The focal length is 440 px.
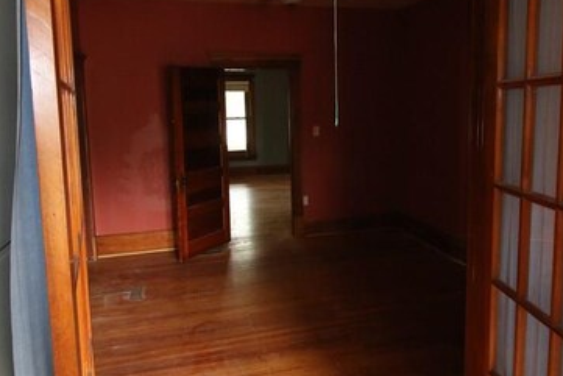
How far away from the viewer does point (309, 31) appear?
15.8 ft

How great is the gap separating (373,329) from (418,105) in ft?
8.72

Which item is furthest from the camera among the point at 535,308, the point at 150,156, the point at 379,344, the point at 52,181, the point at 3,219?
the point at 150,156

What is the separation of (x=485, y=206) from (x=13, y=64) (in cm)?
165

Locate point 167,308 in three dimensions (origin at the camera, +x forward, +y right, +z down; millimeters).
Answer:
(3497, -882, 923)

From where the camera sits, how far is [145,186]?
4669 mm

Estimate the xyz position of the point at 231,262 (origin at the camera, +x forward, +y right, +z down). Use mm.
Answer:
(4447, -494, 735)

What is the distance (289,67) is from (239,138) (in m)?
5.55

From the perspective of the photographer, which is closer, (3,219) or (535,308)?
(3,219)

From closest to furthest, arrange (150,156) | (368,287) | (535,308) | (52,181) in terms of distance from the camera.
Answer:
(52,181) → (535,308) → (368,287) → (150,156)

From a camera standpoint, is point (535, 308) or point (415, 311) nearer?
point (535, 308)

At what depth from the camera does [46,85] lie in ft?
2.88

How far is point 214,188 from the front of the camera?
16.0 feet

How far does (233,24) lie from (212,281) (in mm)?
2663

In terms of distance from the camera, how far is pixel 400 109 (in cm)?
514

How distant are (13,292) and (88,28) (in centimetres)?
393

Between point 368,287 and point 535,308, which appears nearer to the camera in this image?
point 535,308

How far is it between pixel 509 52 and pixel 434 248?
11.2 feet

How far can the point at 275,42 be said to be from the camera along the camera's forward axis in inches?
187

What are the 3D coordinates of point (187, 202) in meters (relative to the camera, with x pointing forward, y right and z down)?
(4.49, -0.95, 0.13)

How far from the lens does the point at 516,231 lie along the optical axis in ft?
4.96

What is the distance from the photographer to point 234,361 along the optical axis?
278cm

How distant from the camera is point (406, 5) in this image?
4733 mm
